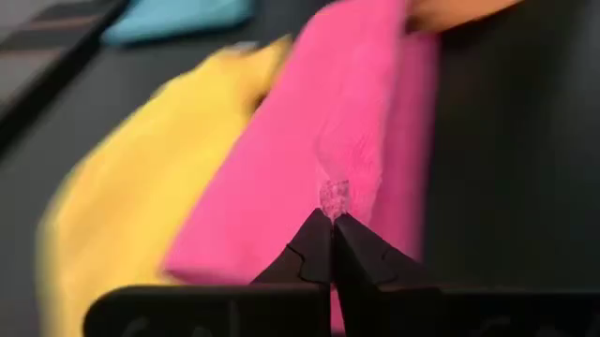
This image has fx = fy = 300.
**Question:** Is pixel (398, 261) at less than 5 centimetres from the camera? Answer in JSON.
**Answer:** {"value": false}

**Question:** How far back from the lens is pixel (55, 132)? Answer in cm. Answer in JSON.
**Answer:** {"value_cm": 34.0}

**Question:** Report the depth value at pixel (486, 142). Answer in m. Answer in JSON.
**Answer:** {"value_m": 0.227}

